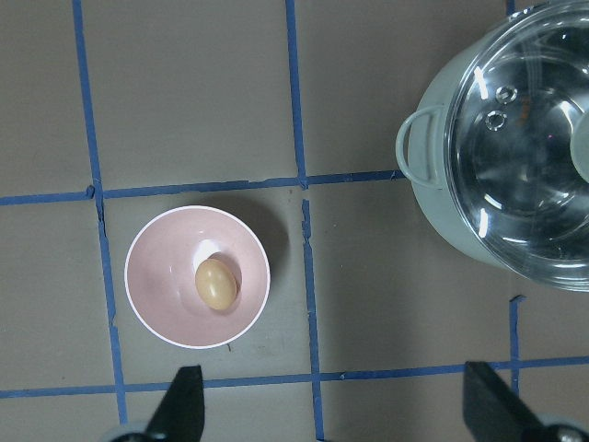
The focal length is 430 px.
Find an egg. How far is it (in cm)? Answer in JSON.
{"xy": [213, 278], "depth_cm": 47.0}
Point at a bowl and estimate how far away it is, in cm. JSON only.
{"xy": [187, 235], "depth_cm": 49.2}
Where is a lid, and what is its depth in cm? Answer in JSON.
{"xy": [518, 124], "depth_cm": 43.0}
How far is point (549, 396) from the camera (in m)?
0.513
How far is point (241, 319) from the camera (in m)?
0.460
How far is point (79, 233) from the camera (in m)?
0.502
